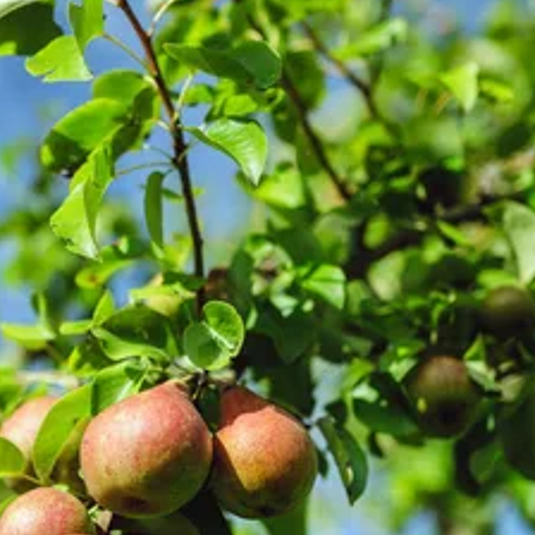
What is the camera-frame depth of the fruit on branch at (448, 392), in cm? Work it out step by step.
Edge pixels: (443, 355), (443, 438)
True span parallel to the image plane ≈ 4.3 cm
Span in the image = 438 - 355 = 83 px
Focal length ≈ 1670 px
Depth = focal length × true span / span in the image = 1670 × 4.3 / 83 = 86.5 cm
